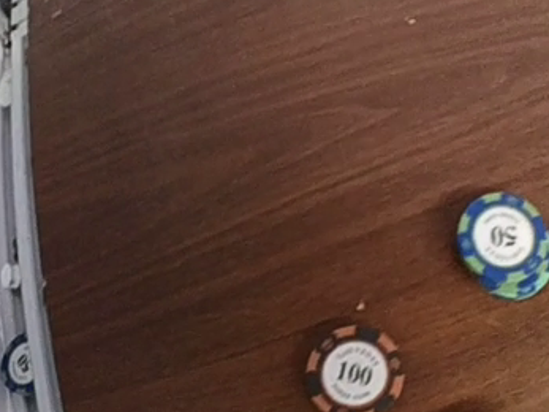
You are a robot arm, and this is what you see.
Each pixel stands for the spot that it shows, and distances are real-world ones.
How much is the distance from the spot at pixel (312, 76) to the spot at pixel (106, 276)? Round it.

approximately 15 cm

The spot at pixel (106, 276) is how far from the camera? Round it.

approximately 26 cm

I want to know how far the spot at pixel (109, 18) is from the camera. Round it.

approximately 33 cm

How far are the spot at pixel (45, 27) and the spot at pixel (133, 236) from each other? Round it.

approximately 19 cm

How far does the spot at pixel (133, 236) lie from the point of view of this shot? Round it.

approximately 26 cm

